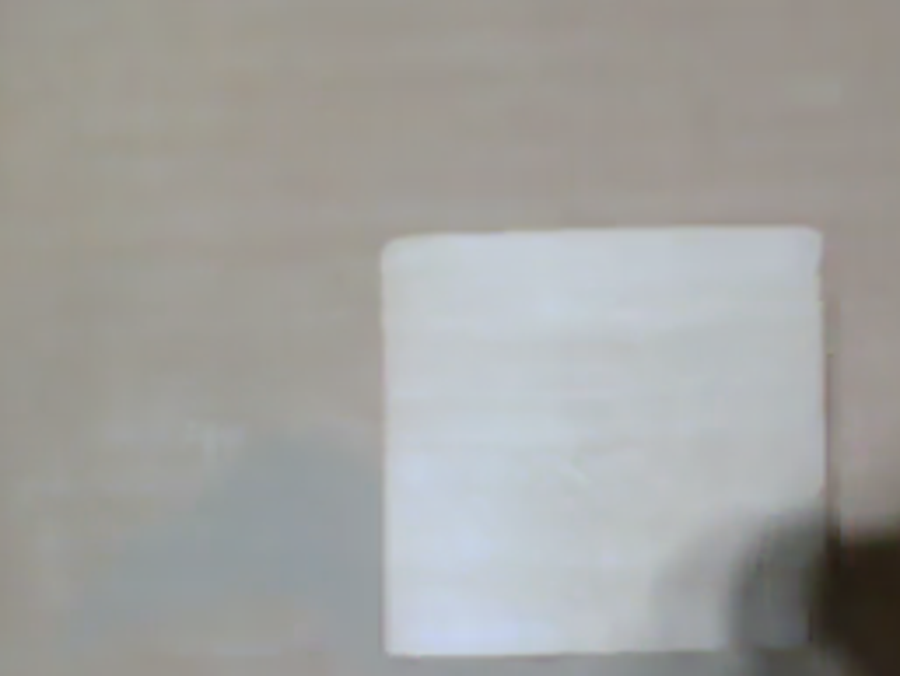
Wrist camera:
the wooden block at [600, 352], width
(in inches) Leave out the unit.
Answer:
2.0
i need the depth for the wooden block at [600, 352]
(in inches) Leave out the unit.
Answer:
7.1
